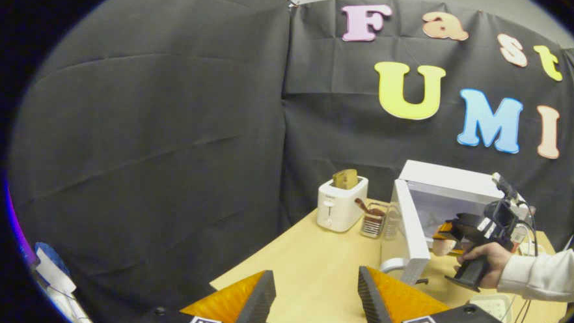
The distance from the camera to the wooden worktop seen at (317, 280) is 46.7 cm.
The toaster seen at (341, 203) has a depth from the camera of 66.3 cm.
From the camera's viewpoint, the farther of the surface at (424, 271) and the surface at (367, 47) is the surface at (367, 47).
The camera is separated from the surface at (489, 121) by 60.9 cm.
The estimated depth of the surface at (348, 165) from the camera is 103.6 cm.
